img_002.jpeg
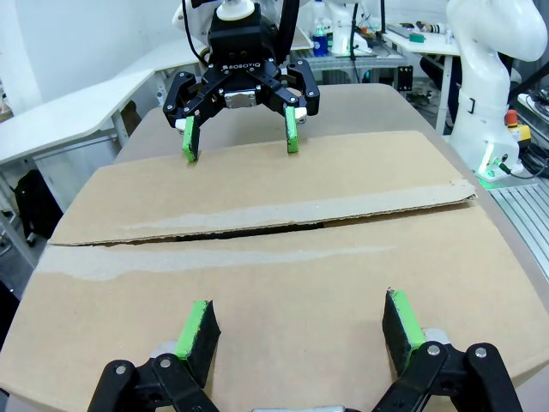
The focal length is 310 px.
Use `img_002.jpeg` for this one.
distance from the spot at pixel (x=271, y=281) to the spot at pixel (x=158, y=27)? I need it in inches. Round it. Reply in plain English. Estimated: 123 in.
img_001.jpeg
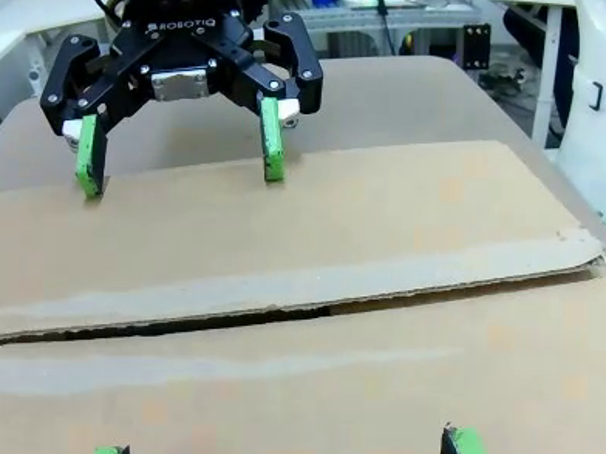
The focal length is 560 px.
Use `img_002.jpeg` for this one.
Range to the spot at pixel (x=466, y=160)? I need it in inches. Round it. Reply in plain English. Maybe 23 in.
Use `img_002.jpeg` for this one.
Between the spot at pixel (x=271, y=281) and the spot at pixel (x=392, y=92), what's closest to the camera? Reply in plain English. The spot at pixel (x=271, y=281) is nearer.
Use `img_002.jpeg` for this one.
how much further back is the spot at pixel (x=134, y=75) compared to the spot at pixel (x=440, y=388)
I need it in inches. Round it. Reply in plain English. 38 in, approximately.
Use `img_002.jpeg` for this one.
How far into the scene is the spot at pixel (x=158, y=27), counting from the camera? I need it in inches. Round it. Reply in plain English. 94 in or so.
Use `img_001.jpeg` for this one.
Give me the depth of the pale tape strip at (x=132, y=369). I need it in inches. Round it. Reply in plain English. That's 7 in.
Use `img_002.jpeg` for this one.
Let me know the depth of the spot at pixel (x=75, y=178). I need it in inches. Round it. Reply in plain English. Roughly 63 in from the viewpoint.
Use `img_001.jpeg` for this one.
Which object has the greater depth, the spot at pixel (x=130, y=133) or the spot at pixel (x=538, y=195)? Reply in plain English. Farther: the spot at pixel (x=130, y=133)
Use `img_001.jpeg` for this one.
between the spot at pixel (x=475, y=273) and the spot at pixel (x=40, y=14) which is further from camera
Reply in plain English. The spot at pixel (x=40, y=14).
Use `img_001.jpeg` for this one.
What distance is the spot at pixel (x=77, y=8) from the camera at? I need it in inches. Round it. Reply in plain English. The depth is 61 in.
